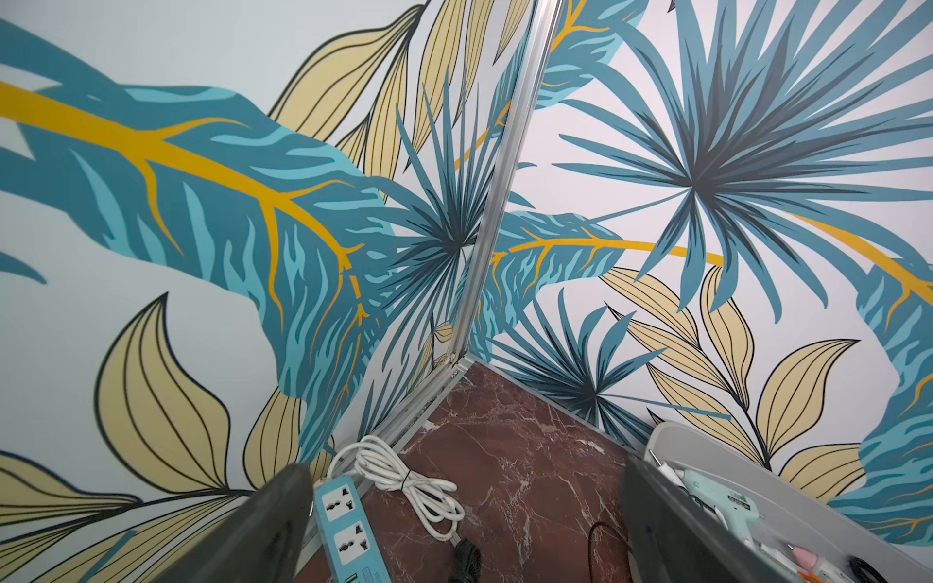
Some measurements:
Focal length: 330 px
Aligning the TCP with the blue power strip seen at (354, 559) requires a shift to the left.
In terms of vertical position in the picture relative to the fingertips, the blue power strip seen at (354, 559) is further down.
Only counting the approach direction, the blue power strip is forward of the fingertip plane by 141 millimetres.
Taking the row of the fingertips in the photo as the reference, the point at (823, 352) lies above it.
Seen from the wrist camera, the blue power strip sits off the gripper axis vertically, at 341 millimetres down.
